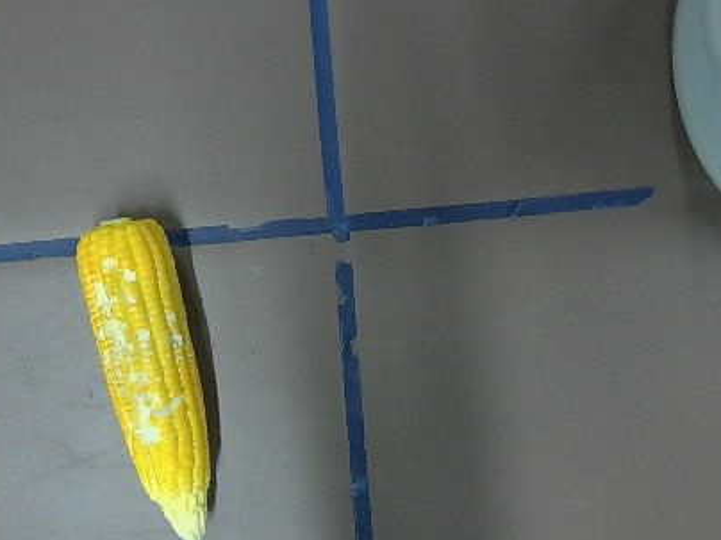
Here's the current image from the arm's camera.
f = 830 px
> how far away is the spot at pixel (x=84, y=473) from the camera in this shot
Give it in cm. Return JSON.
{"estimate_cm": 46.8}
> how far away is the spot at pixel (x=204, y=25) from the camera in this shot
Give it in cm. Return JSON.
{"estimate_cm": 45.5}
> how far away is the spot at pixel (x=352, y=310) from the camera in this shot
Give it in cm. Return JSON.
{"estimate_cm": 47.9}
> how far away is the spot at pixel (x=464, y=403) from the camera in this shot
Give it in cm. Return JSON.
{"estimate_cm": 49.1}
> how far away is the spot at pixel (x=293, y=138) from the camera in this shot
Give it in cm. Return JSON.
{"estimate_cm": 46.6}
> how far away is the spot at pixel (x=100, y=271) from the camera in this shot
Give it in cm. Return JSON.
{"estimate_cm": 41.4}
